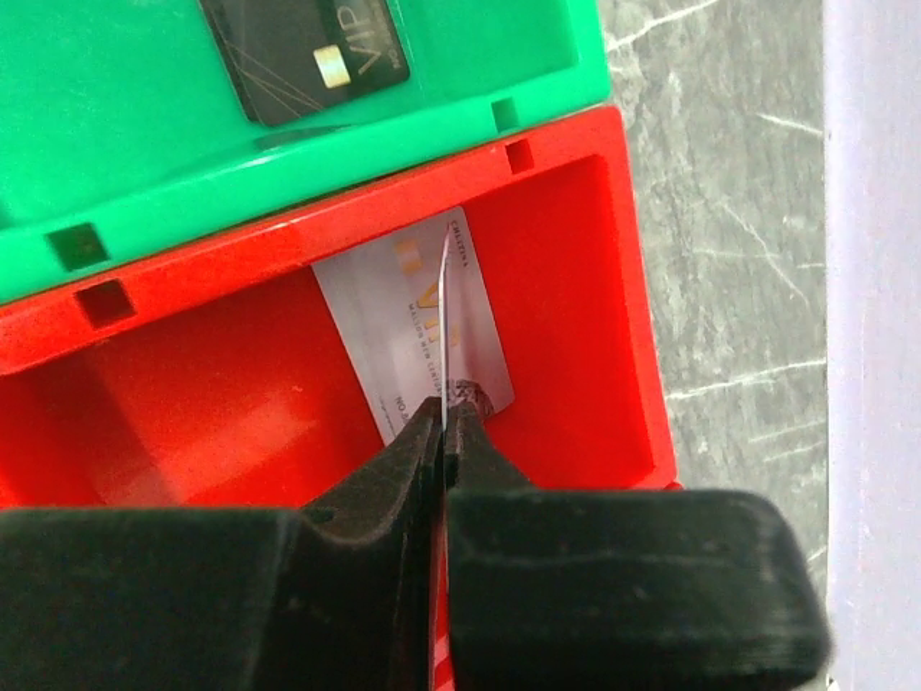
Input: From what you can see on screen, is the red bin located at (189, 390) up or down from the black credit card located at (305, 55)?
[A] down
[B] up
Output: [A] down
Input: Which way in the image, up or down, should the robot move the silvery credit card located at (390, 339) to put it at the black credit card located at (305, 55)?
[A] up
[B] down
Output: [A] up
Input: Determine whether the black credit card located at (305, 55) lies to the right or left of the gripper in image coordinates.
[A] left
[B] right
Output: [A] left
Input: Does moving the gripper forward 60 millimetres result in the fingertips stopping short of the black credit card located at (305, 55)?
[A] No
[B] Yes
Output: [B] Yes
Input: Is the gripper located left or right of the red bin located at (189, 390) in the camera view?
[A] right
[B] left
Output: [A] right
